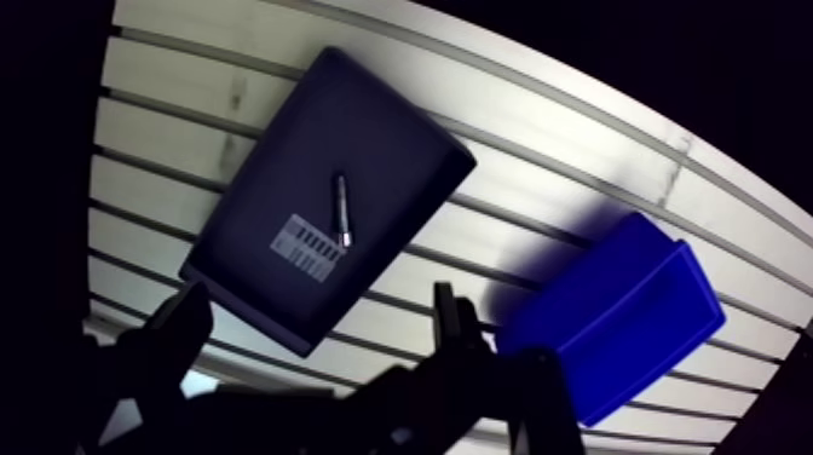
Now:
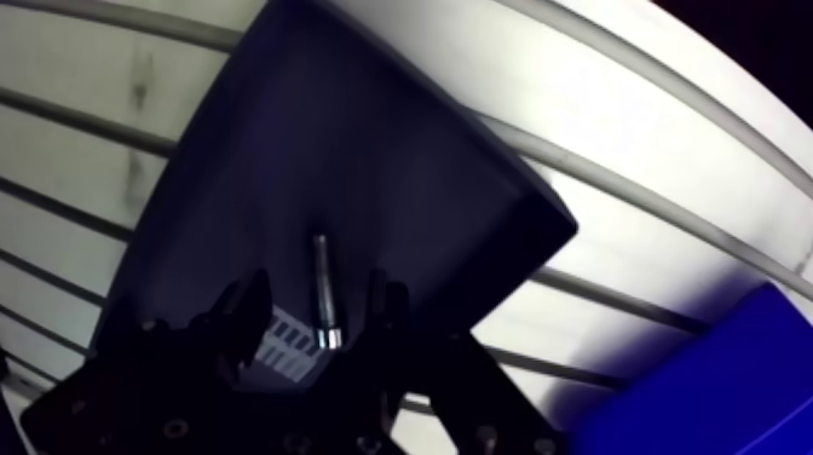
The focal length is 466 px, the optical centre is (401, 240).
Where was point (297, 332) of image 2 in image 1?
[323, 243]
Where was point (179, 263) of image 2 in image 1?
[254, 201]
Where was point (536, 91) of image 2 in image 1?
[455, 97]
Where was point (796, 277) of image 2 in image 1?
[660, 209]
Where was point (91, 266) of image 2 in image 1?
[187, 212]
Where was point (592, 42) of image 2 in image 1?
[486, 68]
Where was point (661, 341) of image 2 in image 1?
[561, 254]
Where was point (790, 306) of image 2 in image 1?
[650, 224]
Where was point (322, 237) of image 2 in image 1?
[341, 178]
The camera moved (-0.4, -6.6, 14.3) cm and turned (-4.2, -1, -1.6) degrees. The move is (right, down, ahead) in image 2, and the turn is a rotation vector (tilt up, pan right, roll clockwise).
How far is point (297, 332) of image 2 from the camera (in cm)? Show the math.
Match in image 1: (323, 243)
Lens distortion: small
With the camera's turn undone = (323, 243) rotated by (4.2, 1, 1.6) degrees = (332, 207)
Parallax in y = 207 - 332 = -125 px
Pixels from centre = 207 - 240 = -33 px
Depth = (focal length * move down - pixels from centre * move ahead) / parallax = (466 * (-6.6) - (-33) * 14.3) / (-125) = (-3075.6 - (-471.9)) / (-125) = -2603.7 / (-125) = 20.8 cm
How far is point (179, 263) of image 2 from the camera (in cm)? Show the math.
Match in image 1: (254, 201)
Lens distortion: too large to triangulate
Depth by eye: about 19.0 cm
